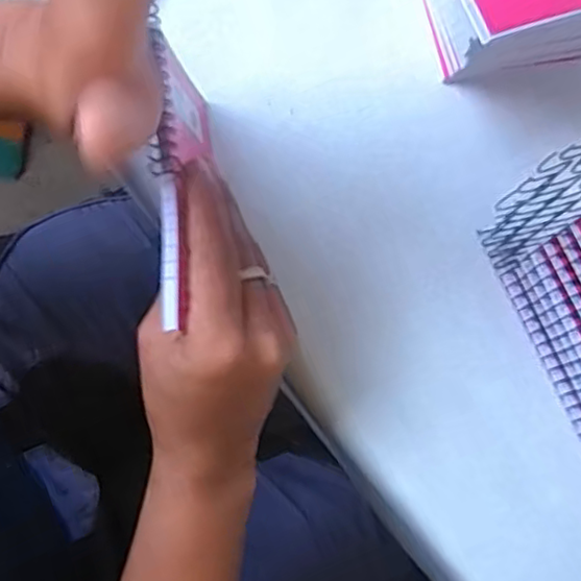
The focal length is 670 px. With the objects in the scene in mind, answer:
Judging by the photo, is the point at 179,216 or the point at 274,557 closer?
the point at 179,216

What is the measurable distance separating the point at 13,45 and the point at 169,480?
0.193 metres

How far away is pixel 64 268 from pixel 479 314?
0.281m

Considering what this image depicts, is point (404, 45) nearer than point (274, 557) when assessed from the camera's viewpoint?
Yes

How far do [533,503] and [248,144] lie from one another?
221 mm

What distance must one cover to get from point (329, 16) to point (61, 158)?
871 mm

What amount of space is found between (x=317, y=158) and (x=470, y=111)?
9.0 centimetres

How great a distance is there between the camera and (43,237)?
47.9 cm

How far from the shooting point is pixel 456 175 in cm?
36.2

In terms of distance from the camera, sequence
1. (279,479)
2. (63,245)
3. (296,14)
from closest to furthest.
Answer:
(296,14) → (63,245) → (279,479)

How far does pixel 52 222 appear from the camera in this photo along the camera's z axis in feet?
1.613

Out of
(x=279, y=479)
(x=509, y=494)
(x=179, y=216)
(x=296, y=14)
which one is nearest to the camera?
(x=179, y=216)

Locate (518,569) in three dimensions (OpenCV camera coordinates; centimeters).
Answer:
(10.2, 12.6, 32.9)

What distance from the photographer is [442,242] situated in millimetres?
353

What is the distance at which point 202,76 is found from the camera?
352mm

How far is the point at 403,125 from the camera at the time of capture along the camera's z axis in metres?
0.364

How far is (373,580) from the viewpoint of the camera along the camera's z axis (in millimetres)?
499

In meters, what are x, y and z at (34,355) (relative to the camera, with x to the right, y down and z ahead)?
(-0.168, 0.042, 0.428)

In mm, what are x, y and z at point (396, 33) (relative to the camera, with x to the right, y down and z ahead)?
(59, -145, 376)

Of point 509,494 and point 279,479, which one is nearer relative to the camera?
point 509,494

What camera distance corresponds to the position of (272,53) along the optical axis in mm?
365

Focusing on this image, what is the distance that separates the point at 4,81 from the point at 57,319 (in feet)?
0.768

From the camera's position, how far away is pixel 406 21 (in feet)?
1.242
